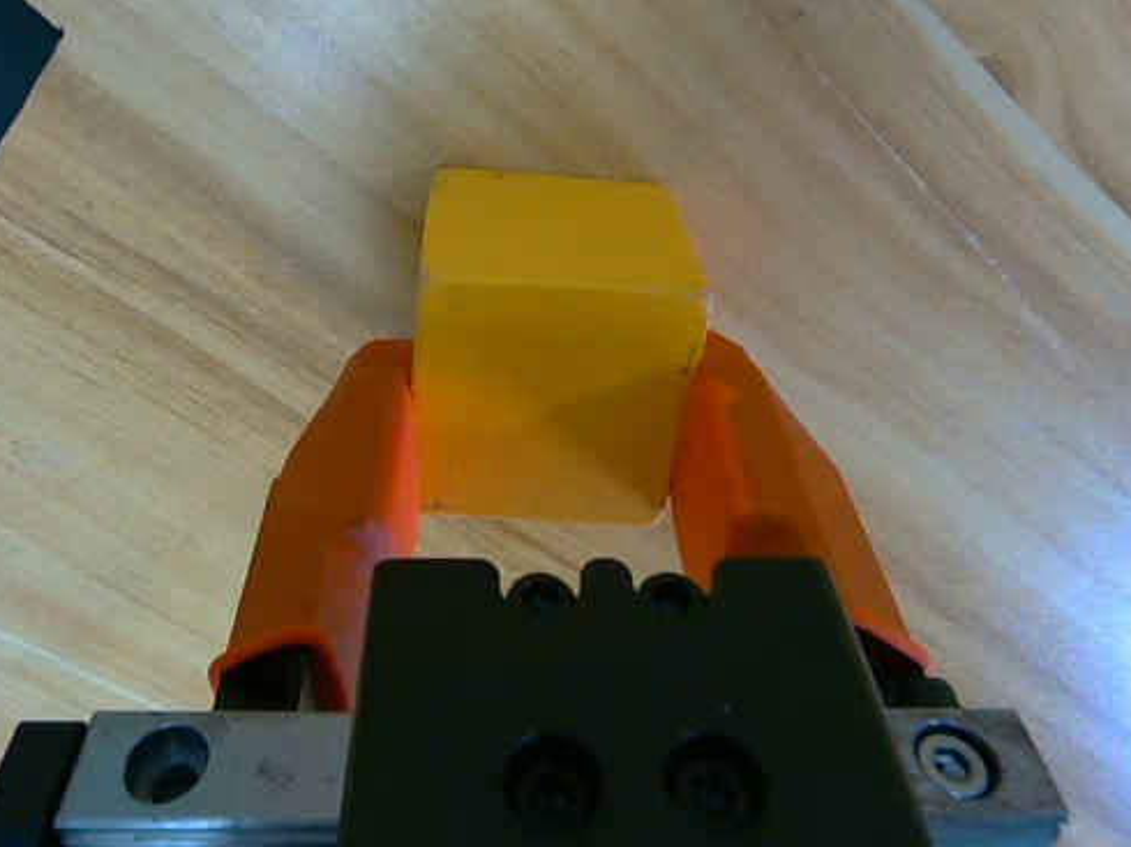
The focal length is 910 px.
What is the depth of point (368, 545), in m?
0.100
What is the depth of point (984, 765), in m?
0.078
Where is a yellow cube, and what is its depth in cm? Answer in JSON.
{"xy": [562, 321], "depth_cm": 11.9}
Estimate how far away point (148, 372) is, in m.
0.168
